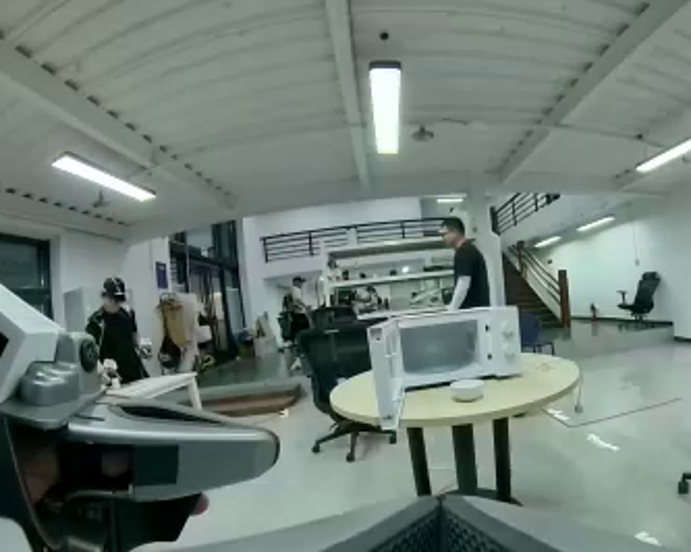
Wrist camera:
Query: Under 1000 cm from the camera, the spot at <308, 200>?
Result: yes
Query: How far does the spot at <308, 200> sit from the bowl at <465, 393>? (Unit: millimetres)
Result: 4088 mm
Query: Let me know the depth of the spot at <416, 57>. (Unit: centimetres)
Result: 221.1 cm
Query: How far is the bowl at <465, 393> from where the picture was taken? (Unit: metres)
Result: 0.792 m
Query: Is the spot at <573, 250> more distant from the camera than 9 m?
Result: no
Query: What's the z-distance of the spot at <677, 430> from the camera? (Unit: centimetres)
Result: 117.2 cm
